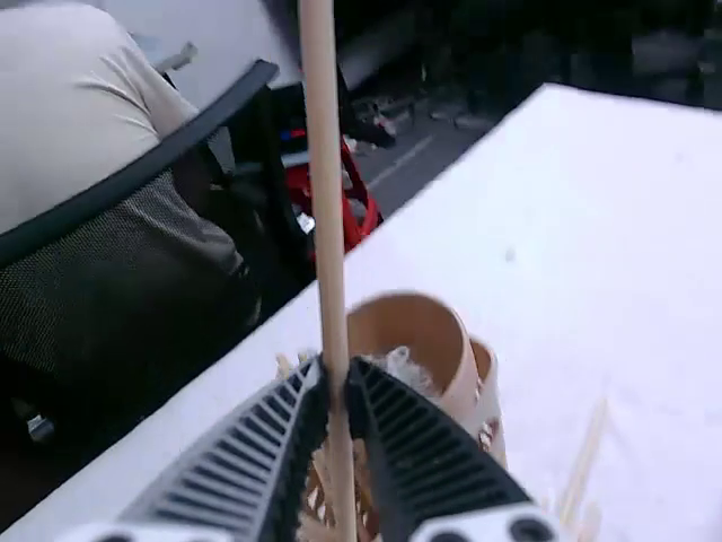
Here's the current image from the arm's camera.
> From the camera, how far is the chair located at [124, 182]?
19.0 inches
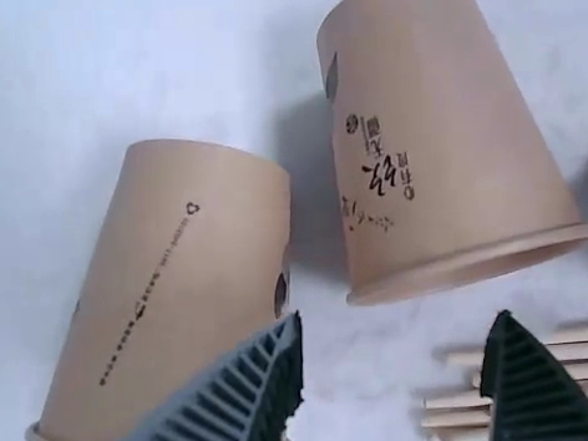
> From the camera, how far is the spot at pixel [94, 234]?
8.3 inches
